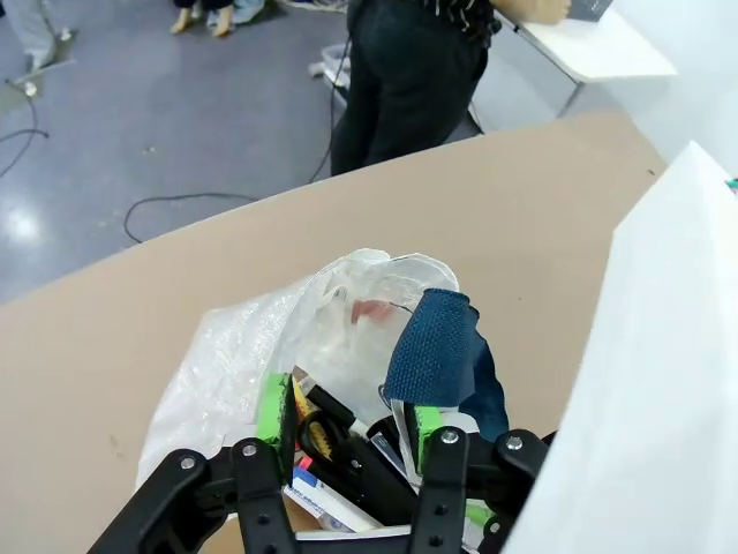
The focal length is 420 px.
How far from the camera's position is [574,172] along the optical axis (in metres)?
0.51

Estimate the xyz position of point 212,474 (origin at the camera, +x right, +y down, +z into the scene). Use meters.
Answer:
(-0.046, 0.049, 0.103)

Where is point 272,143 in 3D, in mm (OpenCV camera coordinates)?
(-425, -625, 1578)

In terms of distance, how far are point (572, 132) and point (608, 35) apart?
0.63m

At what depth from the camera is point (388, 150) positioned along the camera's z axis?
912 mm

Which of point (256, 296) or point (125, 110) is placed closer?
point (256, 296)

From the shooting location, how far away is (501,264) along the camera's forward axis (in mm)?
429

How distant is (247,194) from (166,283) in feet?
3.96

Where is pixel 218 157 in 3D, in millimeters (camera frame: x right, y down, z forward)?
(-629, -555, 1507)

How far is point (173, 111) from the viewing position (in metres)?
1.57

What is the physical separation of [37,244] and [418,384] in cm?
174.3

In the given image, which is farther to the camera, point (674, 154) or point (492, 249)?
point (674, 154)

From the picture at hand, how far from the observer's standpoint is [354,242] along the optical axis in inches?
15.99

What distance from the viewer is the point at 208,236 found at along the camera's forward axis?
14.95 inches

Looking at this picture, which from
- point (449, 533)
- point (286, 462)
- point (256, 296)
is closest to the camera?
point (449, 533)

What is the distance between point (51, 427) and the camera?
0.28m

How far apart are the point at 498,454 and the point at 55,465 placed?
0.37 m

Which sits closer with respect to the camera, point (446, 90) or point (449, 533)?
point (449, 533)

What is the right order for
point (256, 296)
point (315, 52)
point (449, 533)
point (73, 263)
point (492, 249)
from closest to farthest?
point (449, 533)
point (256, 296)
point (492, 249)
point (73, 263)
point (315, 52)

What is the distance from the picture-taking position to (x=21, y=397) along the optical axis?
0.911ft

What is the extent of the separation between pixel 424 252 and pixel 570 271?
17.7 cm

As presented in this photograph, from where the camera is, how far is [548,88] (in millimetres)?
1340

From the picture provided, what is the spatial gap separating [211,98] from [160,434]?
177.0cm
